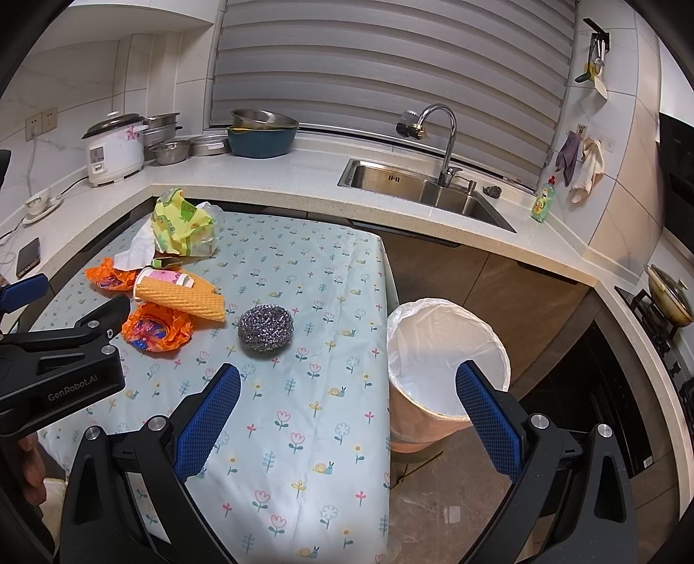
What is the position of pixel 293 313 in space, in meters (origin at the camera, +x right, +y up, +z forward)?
(-0.084, -0.033, 0.403)

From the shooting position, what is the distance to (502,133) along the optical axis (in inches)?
36.94

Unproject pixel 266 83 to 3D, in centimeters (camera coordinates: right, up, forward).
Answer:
(-36.5, 92.7, 89.6)

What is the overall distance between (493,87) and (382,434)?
133.2 centimetres

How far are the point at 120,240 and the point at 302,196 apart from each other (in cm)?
49.5

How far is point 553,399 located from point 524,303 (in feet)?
1.518

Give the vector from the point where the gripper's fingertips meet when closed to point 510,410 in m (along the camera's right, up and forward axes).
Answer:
(0.054, -0.004, -0.056)

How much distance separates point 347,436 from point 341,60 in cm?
125.7

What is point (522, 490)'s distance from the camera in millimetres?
42

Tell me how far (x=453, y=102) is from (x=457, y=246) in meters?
0.756

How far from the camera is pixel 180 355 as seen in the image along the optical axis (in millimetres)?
306

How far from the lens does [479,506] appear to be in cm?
72.5

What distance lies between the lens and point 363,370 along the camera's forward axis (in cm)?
34.3

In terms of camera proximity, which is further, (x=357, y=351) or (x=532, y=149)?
(x=532, y=149)

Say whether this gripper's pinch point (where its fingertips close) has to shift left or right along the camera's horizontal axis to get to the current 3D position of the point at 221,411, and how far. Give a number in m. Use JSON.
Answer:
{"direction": "left", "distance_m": 0.052}

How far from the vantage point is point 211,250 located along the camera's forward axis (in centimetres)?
47.3

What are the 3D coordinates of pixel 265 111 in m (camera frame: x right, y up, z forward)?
(-0.339, 0.735, 0.883)

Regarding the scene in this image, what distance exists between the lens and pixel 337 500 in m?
0.209

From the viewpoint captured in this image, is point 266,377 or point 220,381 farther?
point 266,377

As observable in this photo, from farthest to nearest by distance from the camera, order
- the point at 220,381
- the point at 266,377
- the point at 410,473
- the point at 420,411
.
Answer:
1. the point at 410,473
2. the point at 420,411
3. the point at 266,377
4. the point at 220,381

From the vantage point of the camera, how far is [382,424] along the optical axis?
28.6 cm

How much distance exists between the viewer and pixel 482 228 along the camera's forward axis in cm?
66.8

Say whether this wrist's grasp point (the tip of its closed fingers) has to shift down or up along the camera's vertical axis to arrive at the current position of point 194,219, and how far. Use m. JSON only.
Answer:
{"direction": "up", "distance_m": 0.174}

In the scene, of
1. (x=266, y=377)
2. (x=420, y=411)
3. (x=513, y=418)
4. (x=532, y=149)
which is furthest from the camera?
(x=532, y=149)

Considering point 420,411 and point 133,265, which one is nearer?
point 420,411

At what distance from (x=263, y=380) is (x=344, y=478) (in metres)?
0.151

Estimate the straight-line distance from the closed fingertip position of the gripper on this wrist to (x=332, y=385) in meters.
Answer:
0.207
